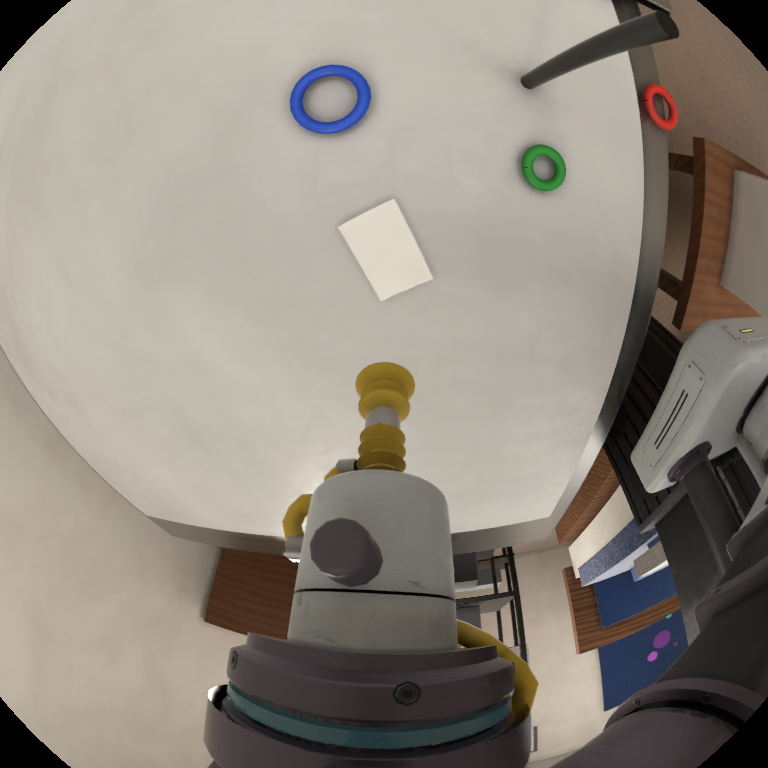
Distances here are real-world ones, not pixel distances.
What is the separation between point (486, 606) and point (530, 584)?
2414mm

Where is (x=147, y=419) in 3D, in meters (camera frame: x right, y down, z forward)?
(-0.463, 0.070, 0.454)

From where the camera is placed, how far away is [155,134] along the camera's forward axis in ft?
0.551

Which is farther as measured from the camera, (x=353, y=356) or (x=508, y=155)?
(x=353, y=356)

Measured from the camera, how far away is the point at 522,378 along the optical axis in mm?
362

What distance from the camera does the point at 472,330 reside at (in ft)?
1.057

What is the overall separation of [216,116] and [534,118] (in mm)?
298

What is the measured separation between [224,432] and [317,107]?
1.575ft

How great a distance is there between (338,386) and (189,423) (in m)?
0.302

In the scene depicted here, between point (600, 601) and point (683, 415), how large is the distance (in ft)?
8.678

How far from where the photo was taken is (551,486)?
21.29 inches

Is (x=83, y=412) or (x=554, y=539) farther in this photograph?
(x=554, y=539)

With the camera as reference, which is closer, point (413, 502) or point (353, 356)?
point (413, 502)

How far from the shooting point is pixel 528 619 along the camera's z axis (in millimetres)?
2380

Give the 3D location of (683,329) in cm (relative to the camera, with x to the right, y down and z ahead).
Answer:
(93.9, -17.1, 58.7)

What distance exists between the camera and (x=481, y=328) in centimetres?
32.0

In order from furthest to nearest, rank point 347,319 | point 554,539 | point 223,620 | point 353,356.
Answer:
point 554,539, point 223,620, point 353,356, point 347,319

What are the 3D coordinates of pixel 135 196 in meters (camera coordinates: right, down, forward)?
(-0.287, -0.217, 0.210)

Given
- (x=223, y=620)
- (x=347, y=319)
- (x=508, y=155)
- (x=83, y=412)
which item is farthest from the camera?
(x=223, y=620)

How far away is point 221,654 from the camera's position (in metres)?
1.072

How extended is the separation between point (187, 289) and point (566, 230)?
1.407ft

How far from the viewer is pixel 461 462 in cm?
48.0

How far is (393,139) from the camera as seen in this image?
0.654ft
